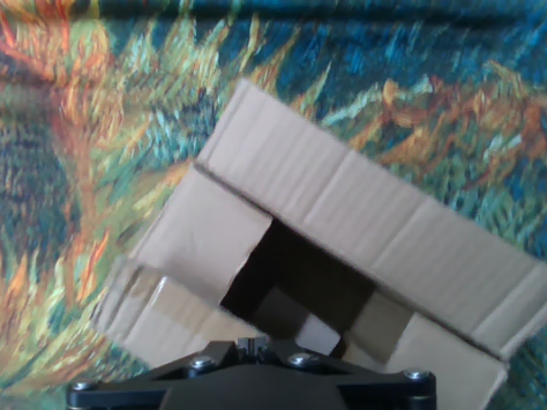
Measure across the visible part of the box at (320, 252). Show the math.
Actual size ≈ 20.3 cm
Endpoints: (188, 172), (506, 366)
Size in the image = √((506 - 188)² + (366 - 172)²) = 373 px
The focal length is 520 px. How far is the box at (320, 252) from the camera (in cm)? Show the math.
Depth = focal length × actual size / size in the image = 520 × 20.3 / 373 = 28.3 cm
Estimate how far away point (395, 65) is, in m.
0.439
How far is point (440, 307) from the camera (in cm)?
27.6
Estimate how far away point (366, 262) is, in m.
0.280
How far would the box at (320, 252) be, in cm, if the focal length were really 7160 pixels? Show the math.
Depth = focal length × actual size / size in the image = 7160 × 20.3 / 373 = 389.7 cm
